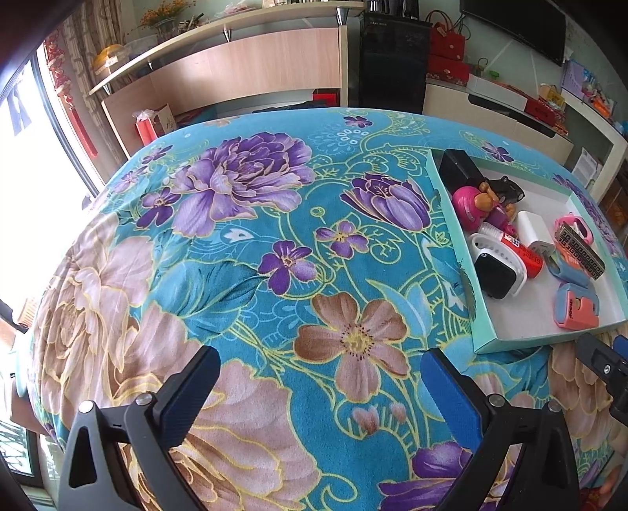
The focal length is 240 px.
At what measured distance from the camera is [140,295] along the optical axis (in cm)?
18.0

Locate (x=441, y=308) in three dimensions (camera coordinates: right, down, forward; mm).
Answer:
(92, 23, 163)

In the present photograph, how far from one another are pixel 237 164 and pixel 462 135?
364mm

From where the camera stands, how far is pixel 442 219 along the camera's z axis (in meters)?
0.214

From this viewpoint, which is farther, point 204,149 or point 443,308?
point 204,149

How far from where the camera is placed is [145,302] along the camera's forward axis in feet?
0.576

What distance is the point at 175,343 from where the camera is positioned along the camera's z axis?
0.156m

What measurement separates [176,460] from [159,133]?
1445 mm

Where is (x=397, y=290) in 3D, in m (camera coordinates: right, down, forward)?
(0.059, 0.010, 0.173)

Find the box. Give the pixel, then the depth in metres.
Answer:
(457, 252), 0.179 metres

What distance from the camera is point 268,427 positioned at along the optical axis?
126 millimetres

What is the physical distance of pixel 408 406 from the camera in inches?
5.01

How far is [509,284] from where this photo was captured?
14.3 cm

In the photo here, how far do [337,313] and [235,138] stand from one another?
0.325 meters

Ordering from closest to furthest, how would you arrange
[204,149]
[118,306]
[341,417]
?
[341,417] < [118,306] < [204,149]

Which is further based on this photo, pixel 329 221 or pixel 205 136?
pixel 205 136

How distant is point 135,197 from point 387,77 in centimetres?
121.5

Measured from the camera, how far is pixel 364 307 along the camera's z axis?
0.168 m

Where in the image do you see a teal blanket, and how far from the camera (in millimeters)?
(251, 244), 203 millimeters
